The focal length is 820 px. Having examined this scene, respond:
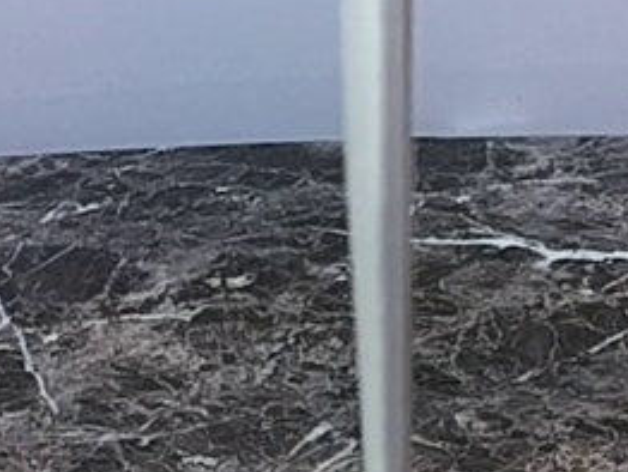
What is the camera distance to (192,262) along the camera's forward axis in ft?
1.567

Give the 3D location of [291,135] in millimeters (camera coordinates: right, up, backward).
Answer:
(-18, 77, -626)

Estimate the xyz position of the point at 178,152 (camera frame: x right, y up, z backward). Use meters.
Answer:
(-0.101, 0.062, -0.608)

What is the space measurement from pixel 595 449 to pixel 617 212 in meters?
0.185

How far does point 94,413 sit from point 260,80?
0.311 m

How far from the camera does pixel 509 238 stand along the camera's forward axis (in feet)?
1.481

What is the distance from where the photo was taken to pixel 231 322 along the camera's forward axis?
42.2cm

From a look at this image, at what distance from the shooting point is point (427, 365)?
1.225ft

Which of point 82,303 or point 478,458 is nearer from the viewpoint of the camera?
point 478,458

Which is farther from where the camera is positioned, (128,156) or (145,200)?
(128,156)

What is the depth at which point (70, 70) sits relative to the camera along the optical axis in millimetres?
636

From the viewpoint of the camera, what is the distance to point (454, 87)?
1.896ft

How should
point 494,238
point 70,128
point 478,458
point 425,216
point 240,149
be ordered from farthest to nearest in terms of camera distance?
point 70,128 > point 240,149 > point 425,216 > point 494,238 > point 478,458

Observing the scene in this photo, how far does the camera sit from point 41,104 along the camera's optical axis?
65.9 centimetres

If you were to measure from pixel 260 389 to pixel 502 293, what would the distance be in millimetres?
132

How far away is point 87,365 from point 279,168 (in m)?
0.211

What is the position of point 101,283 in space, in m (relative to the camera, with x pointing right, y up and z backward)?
(-0.124, -0.028, -0.471)

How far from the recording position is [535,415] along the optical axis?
336 millimetres

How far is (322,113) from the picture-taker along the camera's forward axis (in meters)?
0.612

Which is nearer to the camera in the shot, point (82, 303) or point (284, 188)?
point (82, 303)

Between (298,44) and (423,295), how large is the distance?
0.248 m

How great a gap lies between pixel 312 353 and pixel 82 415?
4.54 inches

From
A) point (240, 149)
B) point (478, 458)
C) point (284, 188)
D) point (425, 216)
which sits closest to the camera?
point (478, 458)
